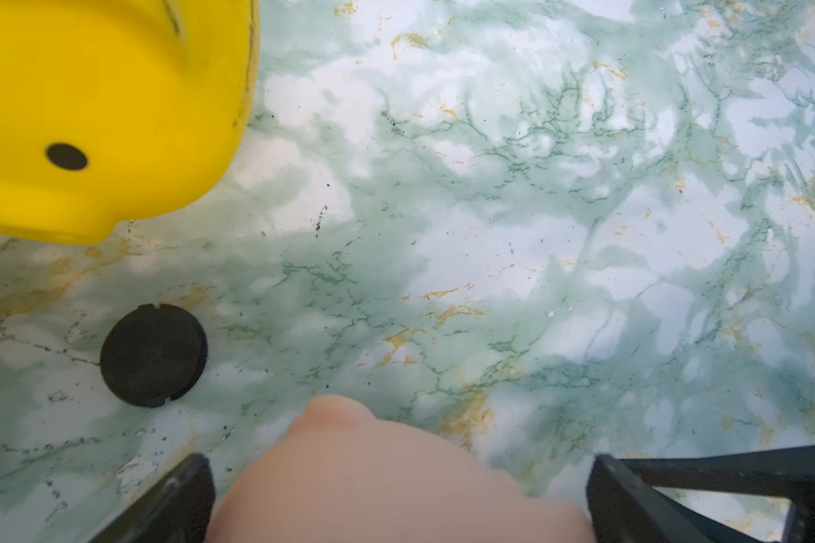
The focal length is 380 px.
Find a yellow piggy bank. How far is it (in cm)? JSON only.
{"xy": [40, 70], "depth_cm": 7.4}
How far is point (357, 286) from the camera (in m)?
0.176
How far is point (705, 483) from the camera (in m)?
0.151
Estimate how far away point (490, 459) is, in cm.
17.8
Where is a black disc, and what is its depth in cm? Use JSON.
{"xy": [154, 346], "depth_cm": 14.4}
